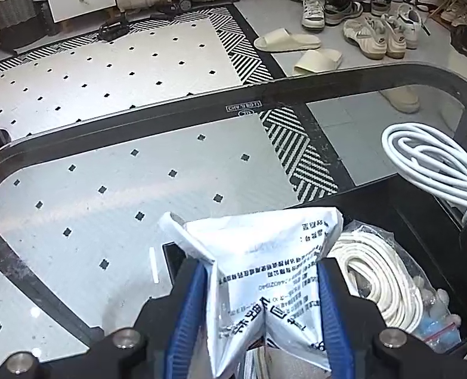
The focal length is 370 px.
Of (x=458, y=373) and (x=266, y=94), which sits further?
(x=266, y=94)

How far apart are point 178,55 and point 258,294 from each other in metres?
1.375

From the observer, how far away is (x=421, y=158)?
0.479ft

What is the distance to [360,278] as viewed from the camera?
0.716 ft

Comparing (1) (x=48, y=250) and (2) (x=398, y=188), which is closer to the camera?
(2) (x=398, y=188)

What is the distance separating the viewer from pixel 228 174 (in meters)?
0.925

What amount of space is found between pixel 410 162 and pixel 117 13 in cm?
187.4

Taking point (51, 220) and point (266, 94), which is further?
point (51, 220)

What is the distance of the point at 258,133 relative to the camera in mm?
1023

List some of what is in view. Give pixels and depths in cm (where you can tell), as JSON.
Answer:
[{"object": "white printed pouch", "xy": [263, 241], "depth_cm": 12.9}, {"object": "bagged white rope", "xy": [371, 273]}, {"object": "glass table", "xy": [85, 206]}]

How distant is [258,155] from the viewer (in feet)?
3.154

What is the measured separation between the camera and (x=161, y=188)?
35.90 inches

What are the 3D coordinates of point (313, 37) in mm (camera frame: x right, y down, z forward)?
(315, -612, 1358)

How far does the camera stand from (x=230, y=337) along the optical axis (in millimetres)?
108

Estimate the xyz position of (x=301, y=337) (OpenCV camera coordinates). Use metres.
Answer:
(0.021, 0.048, 0.111)

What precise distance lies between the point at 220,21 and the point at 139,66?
0.480 metres

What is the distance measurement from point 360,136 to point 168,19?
3.781 ft

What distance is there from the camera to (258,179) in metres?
0.908
